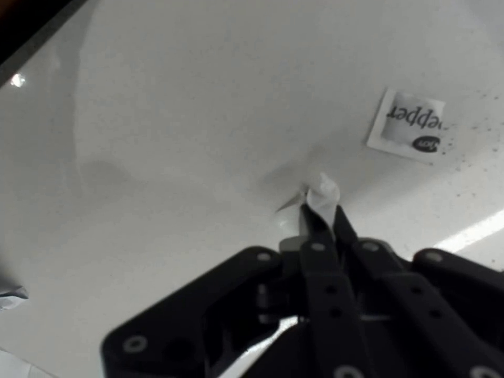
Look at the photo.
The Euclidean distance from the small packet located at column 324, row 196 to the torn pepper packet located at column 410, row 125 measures 4.7 centimetres.
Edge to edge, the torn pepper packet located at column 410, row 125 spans 3.0 centimetres.
